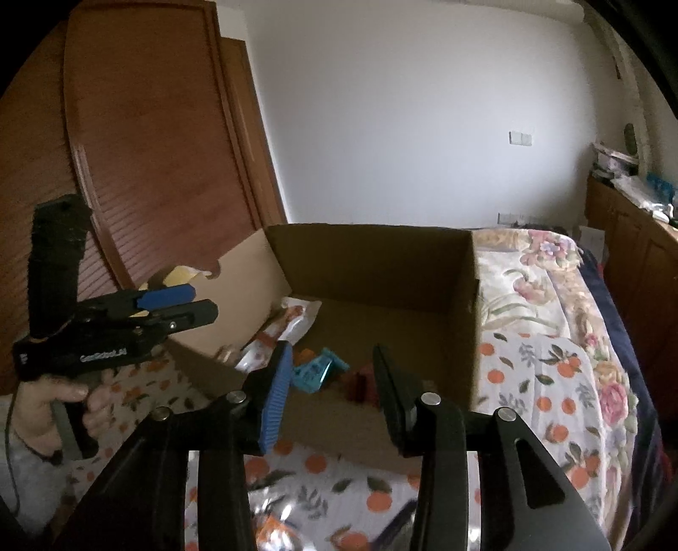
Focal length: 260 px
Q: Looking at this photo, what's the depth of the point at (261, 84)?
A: 1688 mm
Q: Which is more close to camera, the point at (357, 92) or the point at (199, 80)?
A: the point at (199, 80)
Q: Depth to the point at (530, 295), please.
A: 668 mm
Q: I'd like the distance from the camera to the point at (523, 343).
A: 258 mm
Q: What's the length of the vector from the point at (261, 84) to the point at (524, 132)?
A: 2073 mm
